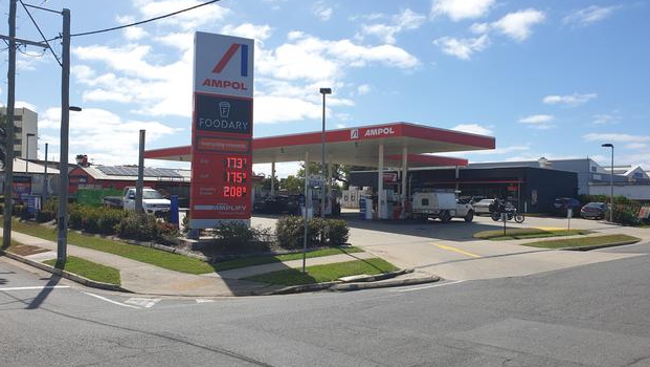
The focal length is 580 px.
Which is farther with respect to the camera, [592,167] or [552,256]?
[592,167]

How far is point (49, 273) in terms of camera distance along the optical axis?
16.5 meters

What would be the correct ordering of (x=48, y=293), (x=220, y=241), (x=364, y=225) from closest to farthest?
(x=48, y=293) → (x=220, y=241) → (x=364, y=225)

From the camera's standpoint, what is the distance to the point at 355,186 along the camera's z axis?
6968 cm

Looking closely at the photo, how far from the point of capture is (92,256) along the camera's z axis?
18762 millimetres

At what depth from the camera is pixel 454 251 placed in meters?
21.9

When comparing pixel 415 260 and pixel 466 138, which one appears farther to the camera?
pixel 466 138

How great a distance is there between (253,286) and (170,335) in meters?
5.96

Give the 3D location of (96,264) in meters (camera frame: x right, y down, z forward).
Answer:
(-6.61, 2.35, 16.82)

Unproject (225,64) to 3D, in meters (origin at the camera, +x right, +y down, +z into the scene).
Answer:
(-3.29, -3.93, 19.20)

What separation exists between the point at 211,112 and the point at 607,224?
3344 cm

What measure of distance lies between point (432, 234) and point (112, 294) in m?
18.0

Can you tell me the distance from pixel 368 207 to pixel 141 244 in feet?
62.7

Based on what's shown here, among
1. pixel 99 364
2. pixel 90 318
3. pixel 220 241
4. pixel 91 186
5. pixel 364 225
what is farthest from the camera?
pixel 91 186

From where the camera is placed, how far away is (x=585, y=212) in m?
47.8

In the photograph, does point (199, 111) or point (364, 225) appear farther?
point (364, 225)

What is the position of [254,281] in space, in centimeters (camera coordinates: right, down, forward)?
(-178, 248, 1469)

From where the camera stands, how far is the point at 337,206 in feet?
137

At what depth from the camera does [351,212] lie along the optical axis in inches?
2021

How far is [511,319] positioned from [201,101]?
12698 millimetres

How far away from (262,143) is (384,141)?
1053cm

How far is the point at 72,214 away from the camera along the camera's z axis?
2736cm

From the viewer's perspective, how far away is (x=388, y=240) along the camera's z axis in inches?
970
